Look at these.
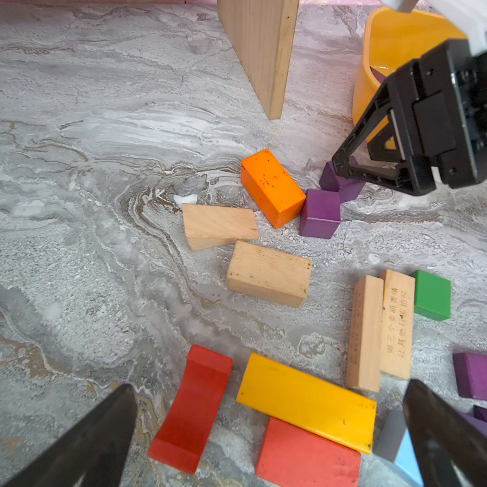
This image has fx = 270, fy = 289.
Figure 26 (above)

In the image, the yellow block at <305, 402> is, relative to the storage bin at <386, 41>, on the left.
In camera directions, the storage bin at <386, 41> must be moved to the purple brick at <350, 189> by 6.9 cm to the left, 18.4 cm down and 8.4 cm back.
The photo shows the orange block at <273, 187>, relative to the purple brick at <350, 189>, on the left.
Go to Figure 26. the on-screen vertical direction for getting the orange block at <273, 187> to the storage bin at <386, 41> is up
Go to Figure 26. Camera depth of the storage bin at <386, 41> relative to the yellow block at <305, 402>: farther.
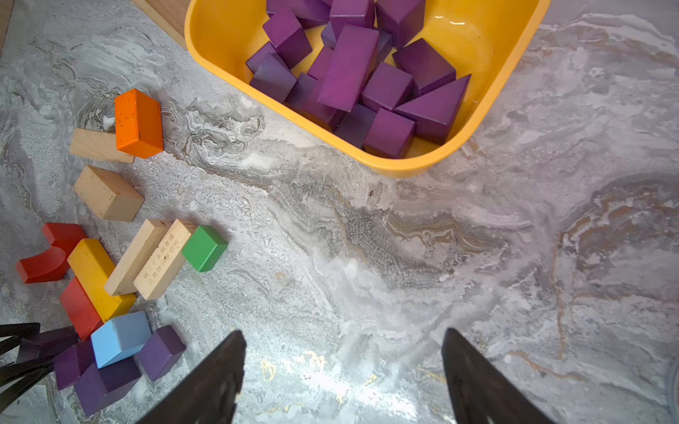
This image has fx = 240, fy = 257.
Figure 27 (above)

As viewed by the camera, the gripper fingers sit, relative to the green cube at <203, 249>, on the right.
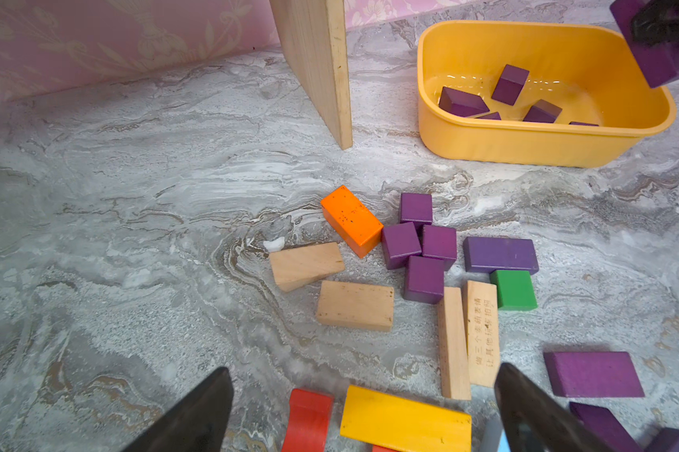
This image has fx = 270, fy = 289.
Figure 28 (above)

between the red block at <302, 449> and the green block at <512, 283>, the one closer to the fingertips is the red block.
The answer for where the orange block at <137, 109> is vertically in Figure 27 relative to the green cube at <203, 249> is up.
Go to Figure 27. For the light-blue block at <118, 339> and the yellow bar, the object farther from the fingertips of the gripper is the yellow bar.
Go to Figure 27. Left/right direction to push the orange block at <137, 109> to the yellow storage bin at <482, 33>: right.
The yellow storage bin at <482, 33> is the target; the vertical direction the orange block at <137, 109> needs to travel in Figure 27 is up.
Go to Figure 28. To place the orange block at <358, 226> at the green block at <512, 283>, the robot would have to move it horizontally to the right in the image.
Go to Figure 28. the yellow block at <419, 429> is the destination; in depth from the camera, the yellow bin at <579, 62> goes closer
